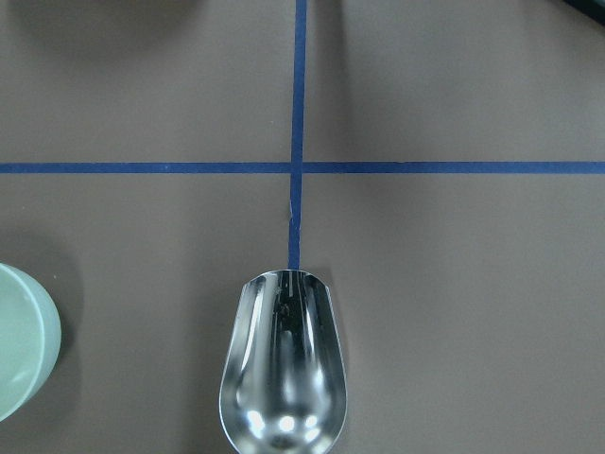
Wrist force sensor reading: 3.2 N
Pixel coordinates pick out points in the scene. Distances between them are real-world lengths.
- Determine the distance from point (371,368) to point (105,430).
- About 238 millimetres, straight-line.
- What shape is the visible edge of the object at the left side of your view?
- Its visible edge is curved, like part of a circle.
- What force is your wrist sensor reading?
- My wrist force sensor reads 3.2 N.
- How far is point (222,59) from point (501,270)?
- Close to 304 millimetres.
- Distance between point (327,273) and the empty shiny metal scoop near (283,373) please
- About 88 millimetres apart.
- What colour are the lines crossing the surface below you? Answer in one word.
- Blue
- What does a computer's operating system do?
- It manages the computer's hardware and lets other programs run on it.
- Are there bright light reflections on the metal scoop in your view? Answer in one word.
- Yes
